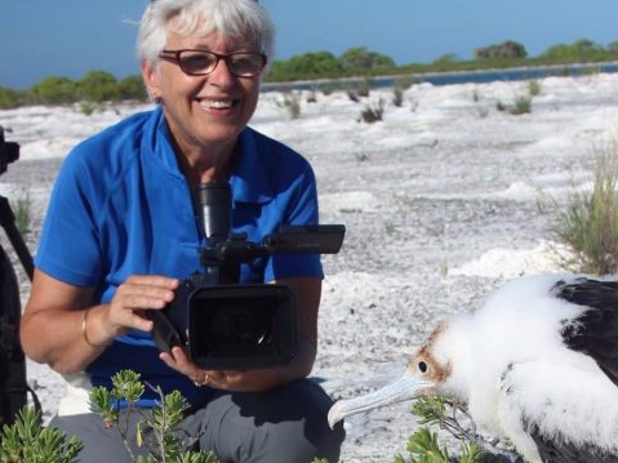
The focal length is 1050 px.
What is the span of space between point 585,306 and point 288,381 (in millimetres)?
790

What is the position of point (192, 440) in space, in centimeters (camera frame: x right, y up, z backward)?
(-22, -39, -197)

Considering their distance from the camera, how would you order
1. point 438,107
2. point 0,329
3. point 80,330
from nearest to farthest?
point 80,330, point 0,329, point 438,107

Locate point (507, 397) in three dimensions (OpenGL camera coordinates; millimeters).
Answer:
(337, -282, -1772)

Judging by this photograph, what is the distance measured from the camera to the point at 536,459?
1822 millimetres

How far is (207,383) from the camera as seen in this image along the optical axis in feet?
7.29

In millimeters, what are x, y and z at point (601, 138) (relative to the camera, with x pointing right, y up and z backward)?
(2737, 868, -9798)

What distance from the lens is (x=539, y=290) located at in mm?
1915

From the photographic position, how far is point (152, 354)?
2365mm

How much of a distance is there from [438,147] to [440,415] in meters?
9.47

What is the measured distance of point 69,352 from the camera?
7.40 feet

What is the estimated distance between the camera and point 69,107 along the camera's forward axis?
77.6 feet

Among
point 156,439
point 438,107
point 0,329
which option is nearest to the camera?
point 156,439

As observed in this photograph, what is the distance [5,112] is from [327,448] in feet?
72.2

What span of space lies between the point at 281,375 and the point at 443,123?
11.8 metres

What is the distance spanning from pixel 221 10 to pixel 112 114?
56.9ft

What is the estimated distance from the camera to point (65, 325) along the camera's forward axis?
7.33 feet

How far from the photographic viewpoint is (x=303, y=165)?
255cm

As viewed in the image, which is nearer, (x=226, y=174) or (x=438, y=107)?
(x=226, y=174)

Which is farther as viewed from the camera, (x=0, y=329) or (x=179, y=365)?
(x=0, y=329)

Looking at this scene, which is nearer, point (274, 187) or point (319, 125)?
point (274, 187)

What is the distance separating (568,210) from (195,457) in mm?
4358

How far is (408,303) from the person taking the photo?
470cm
